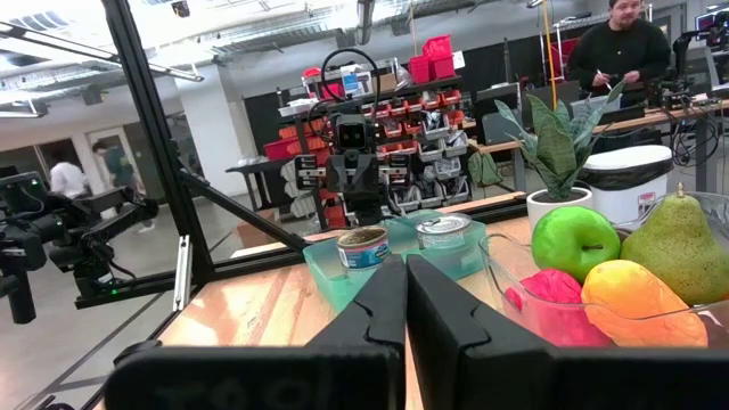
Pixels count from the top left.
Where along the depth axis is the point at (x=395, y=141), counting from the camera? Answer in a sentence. It's 2.34 m away.
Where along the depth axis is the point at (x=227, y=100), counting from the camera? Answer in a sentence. It's 4.91 m away.
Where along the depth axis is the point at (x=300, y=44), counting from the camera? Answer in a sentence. It's 4.82 m away.
